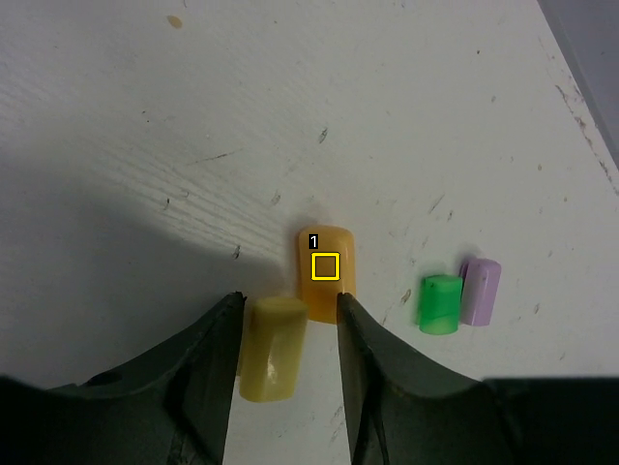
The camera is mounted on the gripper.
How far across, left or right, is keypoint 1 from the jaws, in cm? right 1.2
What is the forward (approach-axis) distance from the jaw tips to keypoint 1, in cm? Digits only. 1.2
